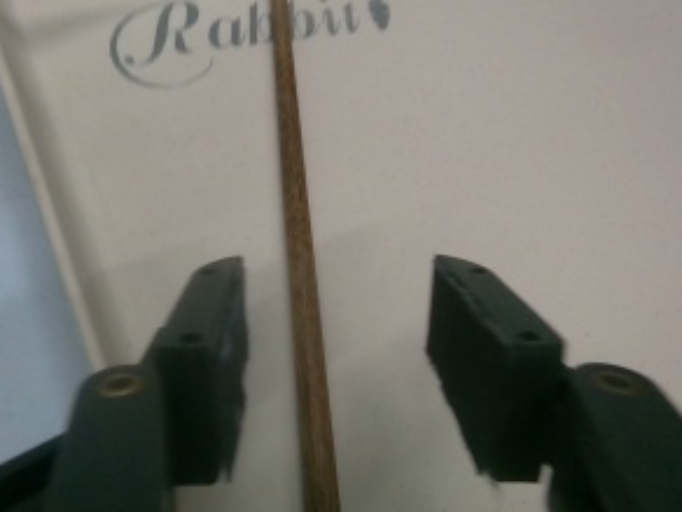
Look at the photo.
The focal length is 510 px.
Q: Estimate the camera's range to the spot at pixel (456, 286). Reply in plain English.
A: The picture puts the spot at pixel (456, 286) at a depth of 8.9 centimeters.
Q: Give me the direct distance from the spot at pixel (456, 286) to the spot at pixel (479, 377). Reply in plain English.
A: The Euclidean distance from the spot at pixel (456, 286) to the spot at pixel (479, 377) measures 1.7 centimeters.
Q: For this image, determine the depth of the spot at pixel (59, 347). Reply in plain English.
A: The camera sees the spot at pixel (59, 347) at a depth of 10.3 centimeters.
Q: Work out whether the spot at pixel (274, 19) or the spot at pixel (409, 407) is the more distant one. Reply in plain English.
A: Of the spot at pixel (274, 19) and the spot at pixel (409, 407), the one with the larger depth is the spot at pixel (274, 19).
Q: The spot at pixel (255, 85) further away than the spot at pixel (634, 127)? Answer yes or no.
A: No
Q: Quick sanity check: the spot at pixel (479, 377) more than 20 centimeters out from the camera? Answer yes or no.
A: No
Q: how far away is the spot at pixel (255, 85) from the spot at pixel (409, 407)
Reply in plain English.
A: Measured in 3D, the distance from the spot at pixel (409, 407) to the spot at pixel (255, 85) is 10.0 centimeters.
